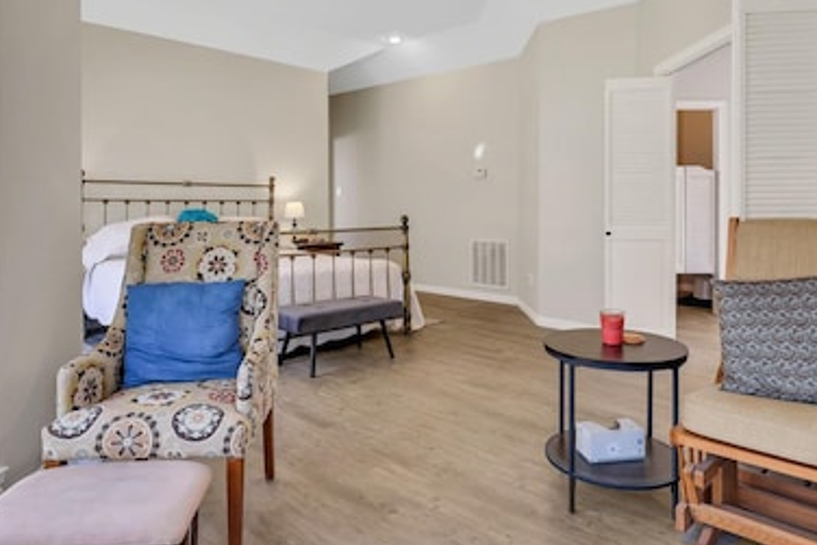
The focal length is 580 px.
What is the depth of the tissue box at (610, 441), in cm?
228.7
